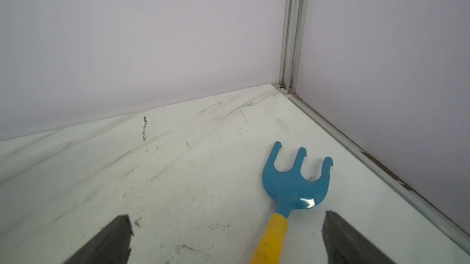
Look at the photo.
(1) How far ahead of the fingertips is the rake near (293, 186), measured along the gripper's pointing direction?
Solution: 97 mm
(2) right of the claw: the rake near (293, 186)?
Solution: yes
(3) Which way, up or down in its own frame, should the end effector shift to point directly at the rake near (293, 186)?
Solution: down
